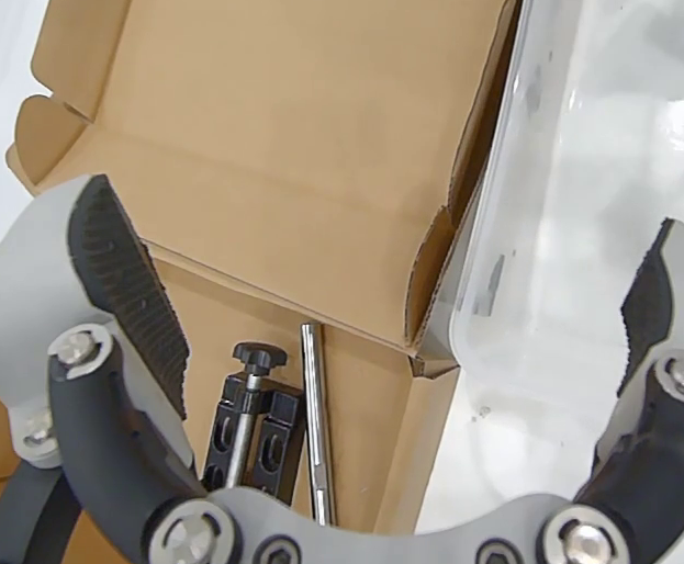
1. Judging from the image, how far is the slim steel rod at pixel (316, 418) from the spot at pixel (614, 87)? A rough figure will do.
267 millimetres
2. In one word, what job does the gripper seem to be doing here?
Unpacking
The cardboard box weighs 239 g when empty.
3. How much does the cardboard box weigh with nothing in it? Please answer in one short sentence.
The empty cardboard box weighs 239 g.
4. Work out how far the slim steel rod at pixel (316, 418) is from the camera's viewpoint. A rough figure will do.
342 millimetres
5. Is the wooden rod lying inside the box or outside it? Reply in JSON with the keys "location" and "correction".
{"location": "inside the box", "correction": "the rod is shiny metal, not wooden"}
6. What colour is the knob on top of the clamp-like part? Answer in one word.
Black
